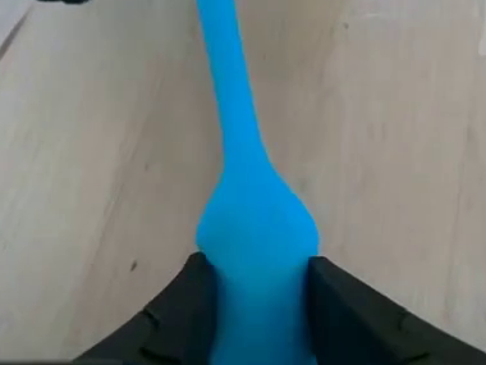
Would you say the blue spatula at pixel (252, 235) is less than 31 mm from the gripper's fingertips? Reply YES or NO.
YES.

